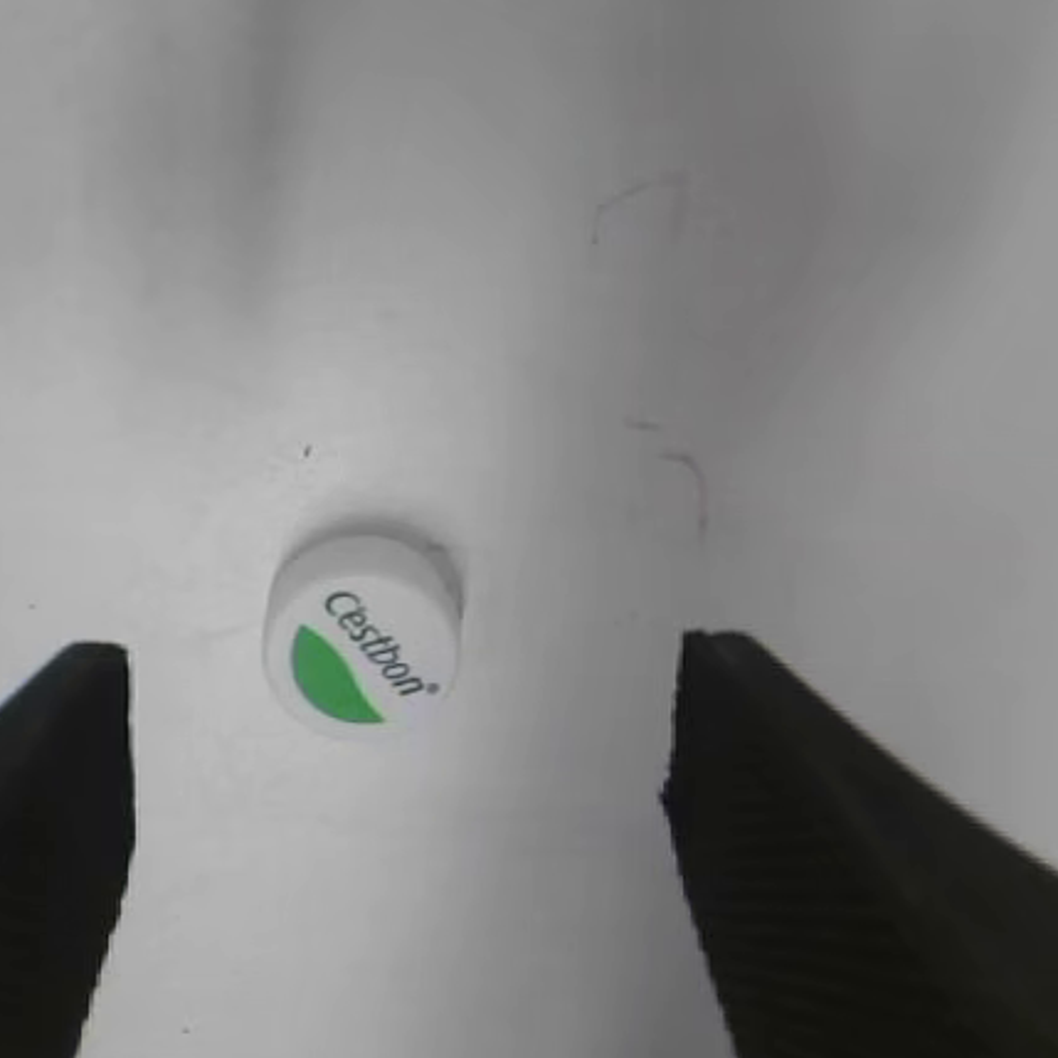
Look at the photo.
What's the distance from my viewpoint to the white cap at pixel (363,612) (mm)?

~179 millimetres

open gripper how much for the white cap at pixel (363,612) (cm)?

~2.9 centimetres

